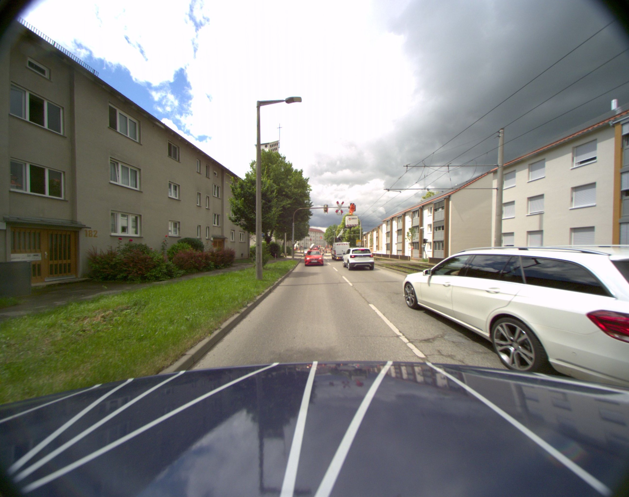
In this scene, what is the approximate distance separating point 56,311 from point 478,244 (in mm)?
34603

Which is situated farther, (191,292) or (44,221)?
(44,221)

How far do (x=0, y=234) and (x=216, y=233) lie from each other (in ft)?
44.1

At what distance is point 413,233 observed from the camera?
3280 centimetres

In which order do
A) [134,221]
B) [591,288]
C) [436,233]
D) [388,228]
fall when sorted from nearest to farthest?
[591,288]
[134,221]
[436,233]
[388,228]

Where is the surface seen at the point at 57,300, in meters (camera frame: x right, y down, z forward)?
(-8.03, 1.53, 6.87)

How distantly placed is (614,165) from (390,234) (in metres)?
39.3

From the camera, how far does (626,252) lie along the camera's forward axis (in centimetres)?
1160

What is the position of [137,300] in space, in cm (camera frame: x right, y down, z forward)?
(-448, 124, 555)

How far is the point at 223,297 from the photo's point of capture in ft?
20.9

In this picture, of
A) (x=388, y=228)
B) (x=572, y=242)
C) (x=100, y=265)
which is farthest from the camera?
(x=388, y=228)

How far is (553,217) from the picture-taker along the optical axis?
51.2 ft

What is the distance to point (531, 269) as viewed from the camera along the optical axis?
265 cm

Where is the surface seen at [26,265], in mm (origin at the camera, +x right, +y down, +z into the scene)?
(-10383, 524, 7937)

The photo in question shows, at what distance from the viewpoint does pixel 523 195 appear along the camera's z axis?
17.9 meters

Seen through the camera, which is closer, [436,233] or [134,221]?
[134,221]

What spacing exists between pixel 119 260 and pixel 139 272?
118 cm

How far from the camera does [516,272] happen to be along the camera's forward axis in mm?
2799

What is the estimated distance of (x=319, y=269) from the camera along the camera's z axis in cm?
1776

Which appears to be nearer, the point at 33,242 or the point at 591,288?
the point at 591,288

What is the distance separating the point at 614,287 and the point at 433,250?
33308 millimetres

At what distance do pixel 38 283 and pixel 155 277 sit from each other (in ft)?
11.7

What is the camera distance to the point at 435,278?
176 inches
